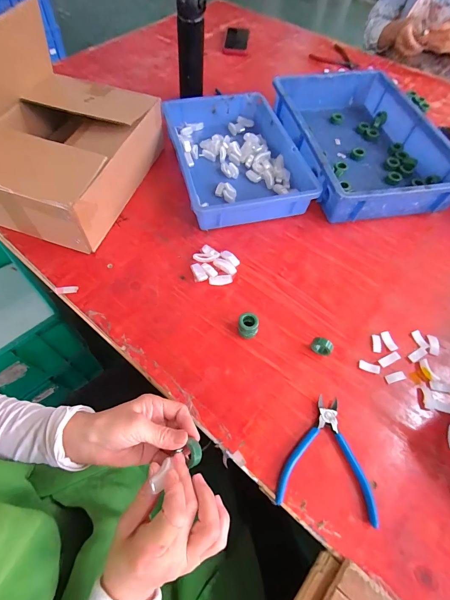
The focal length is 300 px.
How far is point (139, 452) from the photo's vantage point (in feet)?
1.055

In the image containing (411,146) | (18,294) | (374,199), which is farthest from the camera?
(18,294)

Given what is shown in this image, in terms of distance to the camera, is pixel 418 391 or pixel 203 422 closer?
pixel 203 422

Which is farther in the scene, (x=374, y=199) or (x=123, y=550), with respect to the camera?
(x=374, y=199)

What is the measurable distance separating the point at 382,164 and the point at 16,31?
75.8 cm

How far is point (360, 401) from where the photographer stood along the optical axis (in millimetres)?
439

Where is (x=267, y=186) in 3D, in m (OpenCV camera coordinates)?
(0.082, -0.237, 0.664)

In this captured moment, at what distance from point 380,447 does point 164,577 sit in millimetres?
314

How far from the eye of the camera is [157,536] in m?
0.229

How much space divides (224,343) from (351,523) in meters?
0.276

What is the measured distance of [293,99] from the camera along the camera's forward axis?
0.837m

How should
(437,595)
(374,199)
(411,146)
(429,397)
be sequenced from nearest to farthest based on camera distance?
(437,595)
(429,397)
(374,199)
(411,146)

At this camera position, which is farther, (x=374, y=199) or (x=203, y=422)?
(x=374, y=199)

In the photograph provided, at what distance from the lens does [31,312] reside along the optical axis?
99.3 cm

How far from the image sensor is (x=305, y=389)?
44.1 cm

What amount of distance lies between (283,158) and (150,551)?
70.0cm

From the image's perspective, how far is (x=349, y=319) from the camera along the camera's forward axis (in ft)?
1.690

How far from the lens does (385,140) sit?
0.776 meters

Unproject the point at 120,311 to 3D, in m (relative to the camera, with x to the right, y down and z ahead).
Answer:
(-0.179, 0.022, 0.487)

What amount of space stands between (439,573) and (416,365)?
0.824 feet

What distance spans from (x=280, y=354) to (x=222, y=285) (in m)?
0.150

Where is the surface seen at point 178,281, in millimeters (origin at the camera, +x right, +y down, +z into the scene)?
(-88, -29, 526)

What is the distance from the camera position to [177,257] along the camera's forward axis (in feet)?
1.811
